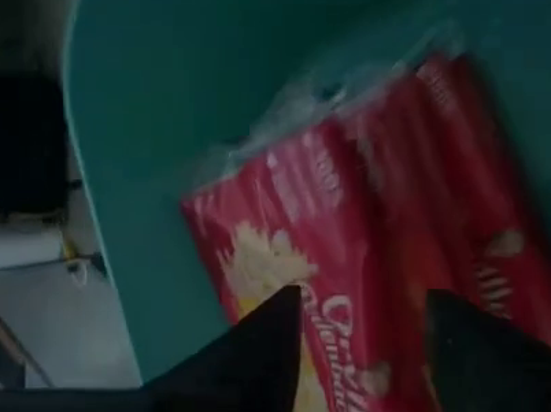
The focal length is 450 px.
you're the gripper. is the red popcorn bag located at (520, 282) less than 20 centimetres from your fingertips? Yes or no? yes
